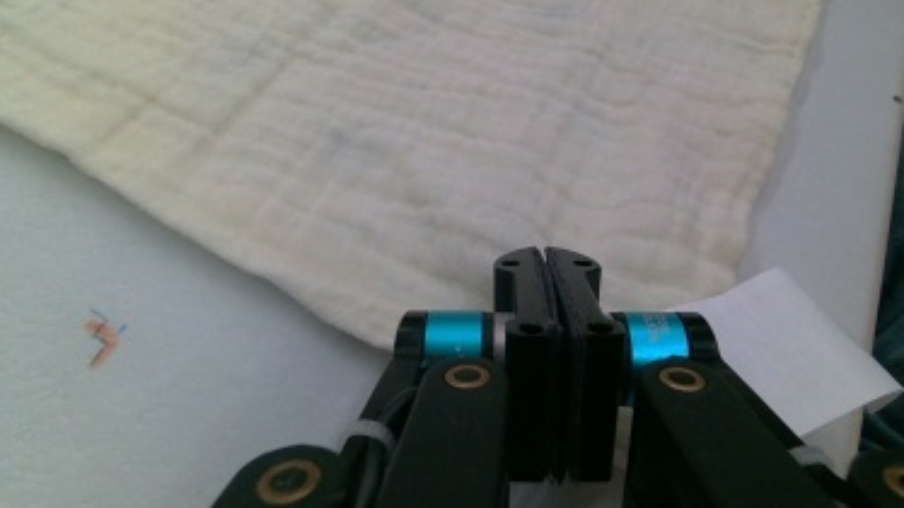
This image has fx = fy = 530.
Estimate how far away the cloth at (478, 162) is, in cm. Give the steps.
Actual size ≈ 18.6 cm
Edge pixels: (76, 162), (769, 162)
Size in pixels = 769 − 76 = 693 px
Distance from the camera = focal length × actual size ÷ size in pixels = 530 × 18.6 ÷ 693 = 14.2 cm
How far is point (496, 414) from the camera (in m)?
0.064
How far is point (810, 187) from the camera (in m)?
0.146
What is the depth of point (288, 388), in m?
0.108
